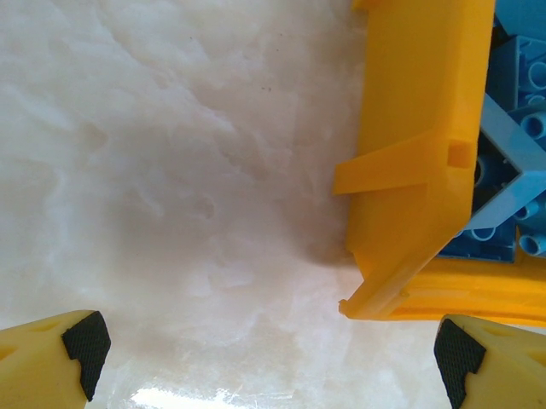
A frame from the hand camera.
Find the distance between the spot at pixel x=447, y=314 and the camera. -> Close to 9.1 cm.
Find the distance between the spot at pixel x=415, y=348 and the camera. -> Close to 16.8 cm.
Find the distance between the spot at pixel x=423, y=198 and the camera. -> Close to 9.7 cm.
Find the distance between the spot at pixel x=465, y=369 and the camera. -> Close to 8.1 cm.
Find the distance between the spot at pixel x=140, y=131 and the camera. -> Close to 14.4 cm.
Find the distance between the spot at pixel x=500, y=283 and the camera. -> Close to 12.2 cm.
